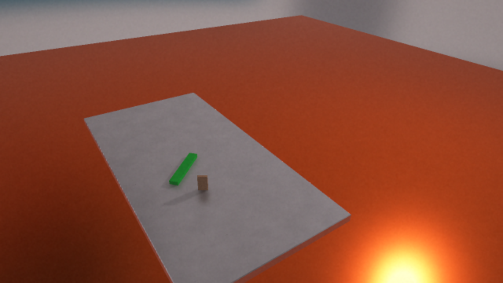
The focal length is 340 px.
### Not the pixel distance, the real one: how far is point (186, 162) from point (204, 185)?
16 cm

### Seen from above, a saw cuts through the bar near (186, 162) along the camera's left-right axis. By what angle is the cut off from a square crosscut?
13 deg

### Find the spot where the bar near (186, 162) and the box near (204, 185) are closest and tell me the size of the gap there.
7 cm

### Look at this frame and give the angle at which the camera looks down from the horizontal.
32 deg

